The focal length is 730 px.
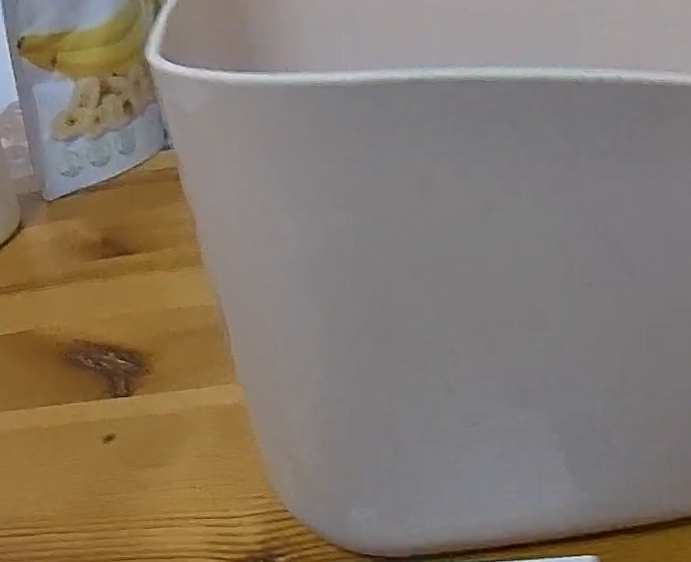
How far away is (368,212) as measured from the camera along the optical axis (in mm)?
103

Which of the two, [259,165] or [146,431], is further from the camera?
[146,431]

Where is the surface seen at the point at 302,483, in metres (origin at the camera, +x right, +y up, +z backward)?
(-0.010, -0.042, -0.150)

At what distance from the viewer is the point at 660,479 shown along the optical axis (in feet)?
0.475

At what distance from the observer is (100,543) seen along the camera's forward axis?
0.180 meters

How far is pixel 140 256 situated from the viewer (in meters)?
0.313

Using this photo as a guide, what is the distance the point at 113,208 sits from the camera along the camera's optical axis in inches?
14.12

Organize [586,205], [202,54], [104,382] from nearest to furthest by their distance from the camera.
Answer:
[586,205], [202,54], [104,382]

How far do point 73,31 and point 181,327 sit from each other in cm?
19.3

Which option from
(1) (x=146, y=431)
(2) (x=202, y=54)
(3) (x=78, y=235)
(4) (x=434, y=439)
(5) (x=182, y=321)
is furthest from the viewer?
(3) (x=78, y=235)

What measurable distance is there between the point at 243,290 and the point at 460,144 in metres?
0.047

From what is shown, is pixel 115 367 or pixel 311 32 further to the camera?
pixel 311 32

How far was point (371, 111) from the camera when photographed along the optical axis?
9.3 cm

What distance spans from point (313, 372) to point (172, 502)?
9.0 centimetres

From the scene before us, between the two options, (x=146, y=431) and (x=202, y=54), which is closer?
(x=202, y=54)

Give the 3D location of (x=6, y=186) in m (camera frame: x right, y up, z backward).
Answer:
(-0.173, 0.053, -0.342)

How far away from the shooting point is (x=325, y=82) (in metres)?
0.092

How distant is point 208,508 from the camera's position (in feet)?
0.615

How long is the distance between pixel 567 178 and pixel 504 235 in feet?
0.042

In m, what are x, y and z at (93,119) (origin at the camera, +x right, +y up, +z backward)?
(-0.138, 0.091, -0.375)

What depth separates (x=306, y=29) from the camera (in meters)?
0.269

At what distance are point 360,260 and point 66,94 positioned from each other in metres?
0.310

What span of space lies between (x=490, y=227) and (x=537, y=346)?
0.086 feet
